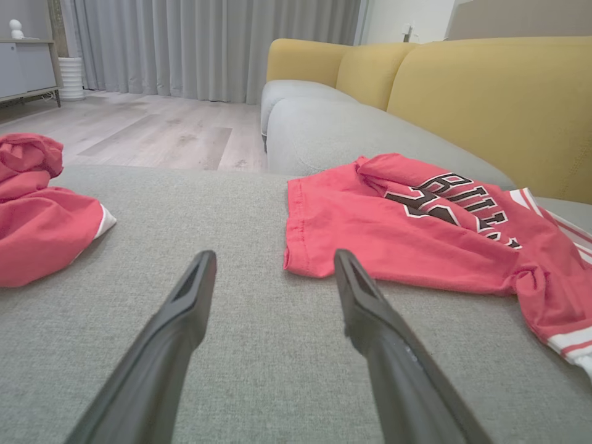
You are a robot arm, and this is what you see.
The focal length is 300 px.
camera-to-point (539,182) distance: 76 cm
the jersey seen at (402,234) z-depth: 30 cm
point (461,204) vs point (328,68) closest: point (461,204)
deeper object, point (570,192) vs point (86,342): point (570,192)
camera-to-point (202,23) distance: 319 cm
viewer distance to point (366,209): 34 cm
